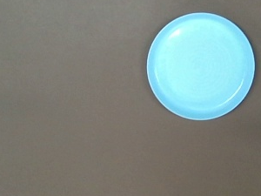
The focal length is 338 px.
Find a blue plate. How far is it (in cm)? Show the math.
Pixel: (200, 66)
Endpoints: (146, 66), (255, 66)
Apparent size = 255 − 146 = 109 px
True size ≈ 18.9 cm
Depth = focal length × true size / apparent size = 338 × 18.9 / 109 = 58.6 cm
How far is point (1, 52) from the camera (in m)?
0.65
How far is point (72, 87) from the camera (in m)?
0.64
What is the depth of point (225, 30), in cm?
57.6
